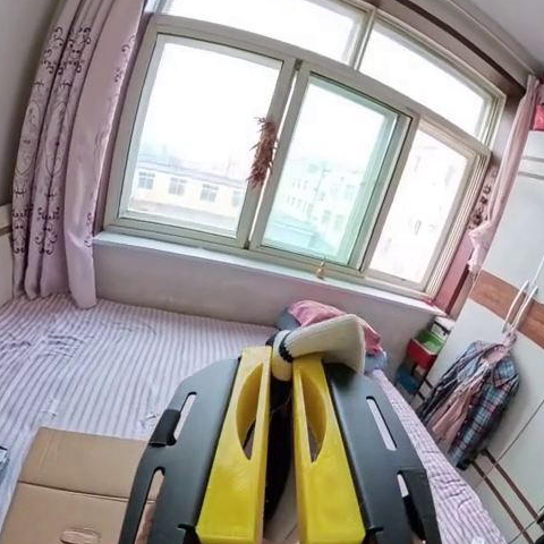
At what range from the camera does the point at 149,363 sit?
6.794 feet

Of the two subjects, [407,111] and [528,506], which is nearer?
[528,506]

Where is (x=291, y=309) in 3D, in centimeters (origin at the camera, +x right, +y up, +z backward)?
(17.9, -33.5, -284.9)

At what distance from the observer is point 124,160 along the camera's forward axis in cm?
273.3

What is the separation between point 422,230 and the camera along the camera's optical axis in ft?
11.560

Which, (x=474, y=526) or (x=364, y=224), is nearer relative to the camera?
(x=474, y=526)

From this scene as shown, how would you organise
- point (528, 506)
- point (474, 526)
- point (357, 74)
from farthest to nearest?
point (357, 74), point (528, 506), point (474, 526)

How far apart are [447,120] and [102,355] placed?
3925 mm

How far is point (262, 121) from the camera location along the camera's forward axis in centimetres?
287.4

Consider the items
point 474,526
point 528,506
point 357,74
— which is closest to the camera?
point 474,526

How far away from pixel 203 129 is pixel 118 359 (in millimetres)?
2133

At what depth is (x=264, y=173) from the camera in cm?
302.7

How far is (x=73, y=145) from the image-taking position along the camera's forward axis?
217.1 cm

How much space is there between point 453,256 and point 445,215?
1.627ft

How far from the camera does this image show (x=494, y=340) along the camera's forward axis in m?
2.506

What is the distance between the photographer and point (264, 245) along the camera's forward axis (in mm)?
3235

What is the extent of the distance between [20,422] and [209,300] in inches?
74.64

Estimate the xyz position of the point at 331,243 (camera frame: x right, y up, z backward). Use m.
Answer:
(0.629, 0.320, -3.403)

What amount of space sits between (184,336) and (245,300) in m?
0.665

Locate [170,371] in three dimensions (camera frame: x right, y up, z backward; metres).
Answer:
(-0.710, -0.663, -2.061)

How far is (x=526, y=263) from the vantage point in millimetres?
2468

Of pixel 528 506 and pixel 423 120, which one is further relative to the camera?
pixel 423 120

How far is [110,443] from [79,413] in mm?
305
